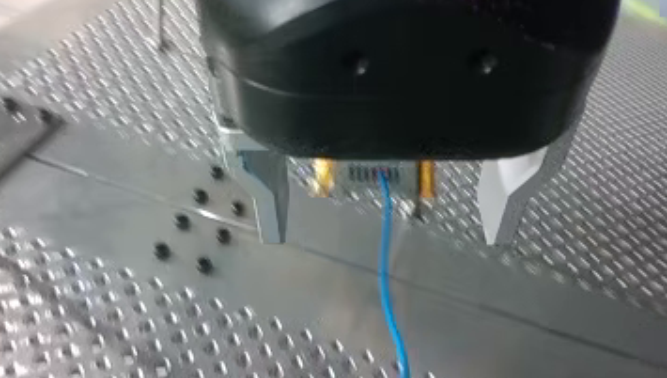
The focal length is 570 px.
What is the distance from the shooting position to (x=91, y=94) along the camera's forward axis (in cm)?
49.8

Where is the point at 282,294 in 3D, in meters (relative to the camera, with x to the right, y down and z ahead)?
(-0.033, 0.070, 0.377)

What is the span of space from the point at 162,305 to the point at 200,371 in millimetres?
54

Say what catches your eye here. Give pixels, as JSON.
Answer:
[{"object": "cable", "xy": [389, 313]}]

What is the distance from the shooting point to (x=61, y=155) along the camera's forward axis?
43.5 cm

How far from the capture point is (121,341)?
330mm

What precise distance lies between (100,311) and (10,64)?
0.284 m

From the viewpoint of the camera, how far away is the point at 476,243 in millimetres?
451

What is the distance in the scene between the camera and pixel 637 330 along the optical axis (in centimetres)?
41.4

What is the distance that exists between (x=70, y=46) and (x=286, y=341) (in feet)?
1.220

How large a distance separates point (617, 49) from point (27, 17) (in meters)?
0.746

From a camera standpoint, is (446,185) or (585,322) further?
(446,185)

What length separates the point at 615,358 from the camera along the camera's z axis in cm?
38.9

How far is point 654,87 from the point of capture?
0.743 meters

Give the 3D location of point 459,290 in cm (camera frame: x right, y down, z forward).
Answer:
(9.1, 7.3, 41.0)

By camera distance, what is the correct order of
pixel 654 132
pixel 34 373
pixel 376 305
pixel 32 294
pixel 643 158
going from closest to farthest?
1. pixel 34 373
2. pixel 32 294
3. pixel 376 305
4. pixel 643 158
5. pixel 654 132

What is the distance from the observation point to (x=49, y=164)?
42.8cm

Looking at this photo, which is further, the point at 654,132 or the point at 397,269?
the point at 654,132
